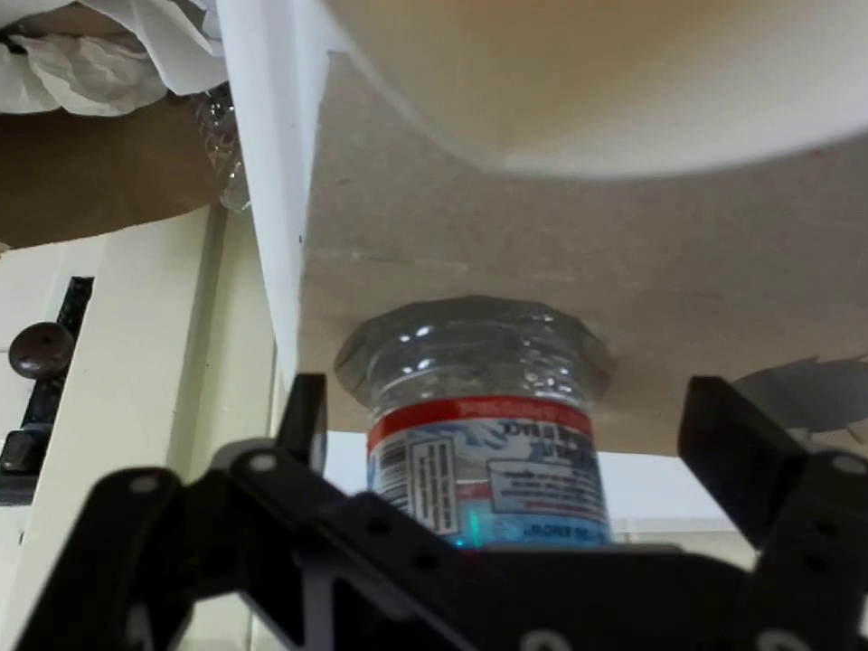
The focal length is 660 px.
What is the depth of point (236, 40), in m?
0.186
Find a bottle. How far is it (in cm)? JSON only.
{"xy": [474, 372], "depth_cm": 16.2}
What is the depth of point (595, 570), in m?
0.091
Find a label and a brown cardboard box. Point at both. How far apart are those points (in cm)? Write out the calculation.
Label: pixel (482, 462), depth ~ 15.0 cm
Brown cardboard box: pixel (759, 268), depth ~ 15.4 cm
Difference in the image plane ~ 7.8 cm
Depth difference = 15.4 - 15.0 = 0.4 cm
Total distance = sqrt(difference in the image plane**2 + depth difference**2) = sqrt(7.8**2 + 0.4**2) = 7.8 cm
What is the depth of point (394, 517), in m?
0.093
